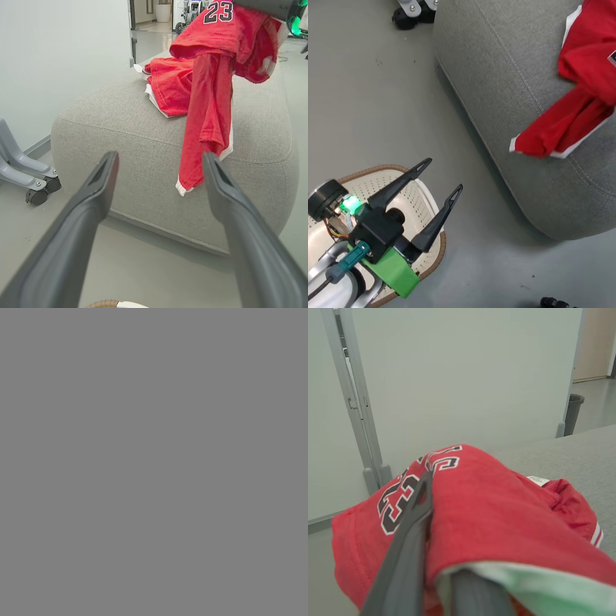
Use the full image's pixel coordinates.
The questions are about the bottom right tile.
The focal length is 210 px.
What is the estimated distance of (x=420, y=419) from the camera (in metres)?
0.797

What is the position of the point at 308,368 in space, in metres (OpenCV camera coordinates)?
(-0.458, -0.284, 0.559)

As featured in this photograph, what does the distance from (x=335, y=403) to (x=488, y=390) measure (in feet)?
1.923

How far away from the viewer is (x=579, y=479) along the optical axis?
1.448ft

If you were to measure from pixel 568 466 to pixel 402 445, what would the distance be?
22.05 inches

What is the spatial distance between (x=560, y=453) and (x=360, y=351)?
2.101 ft

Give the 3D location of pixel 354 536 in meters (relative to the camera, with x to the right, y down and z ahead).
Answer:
(-0.066, 0.046, 0.122)

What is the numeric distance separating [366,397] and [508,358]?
22.80 inches

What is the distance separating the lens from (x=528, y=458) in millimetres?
523

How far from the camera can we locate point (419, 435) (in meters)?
0.818

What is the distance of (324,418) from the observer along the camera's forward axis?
0.631m

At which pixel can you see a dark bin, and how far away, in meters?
[573, 413], 1.281 meters

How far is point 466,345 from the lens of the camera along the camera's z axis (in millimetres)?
767

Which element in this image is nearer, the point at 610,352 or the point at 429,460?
the point at 429,460

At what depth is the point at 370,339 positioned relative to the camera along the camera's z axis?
0.609 metres

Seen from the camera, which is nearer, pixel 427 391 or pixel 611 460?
pixel 611 460

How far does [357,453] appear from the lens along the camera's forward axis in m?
0.732

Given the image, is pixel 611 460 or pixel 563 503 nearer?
pixel 563 503
